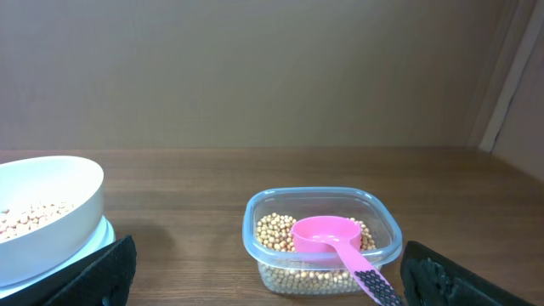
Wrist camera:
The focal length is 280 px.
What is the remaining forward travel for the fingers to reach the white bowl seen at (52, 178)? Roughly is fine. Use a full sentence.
The approach-axis offset between the TCP and the white bowl seen at (52, 178) is 23 cm.
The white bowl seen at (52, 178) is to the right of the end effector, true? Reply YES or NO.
NO.
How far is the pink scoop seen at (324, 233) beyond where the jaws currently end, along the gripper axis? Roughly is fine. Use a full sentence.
In the pointing direction, the distance still to close between the jaws and the pink scoop seen at (324, 233) is 19 cm.
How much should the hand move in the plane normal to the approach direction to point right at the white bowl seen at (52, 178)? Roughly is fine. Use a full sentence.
To line the gripper up with the white bowl seen at (52, 178) in its own frame, it should move 28 cm left and 10 cm down.
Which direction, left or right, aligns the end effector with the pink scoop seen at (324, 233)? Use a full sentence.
The lateral correction needed for the pink scoop seen at (324, 233) is to the right.
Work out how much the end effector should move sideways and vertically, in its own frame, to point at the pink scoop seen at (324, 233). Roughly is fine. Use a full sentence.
In gripper coordinates, pointing the fingers straight at the pink scoop seen at (324, 233) calls for a shift of 6 cm right and 15 cm down.
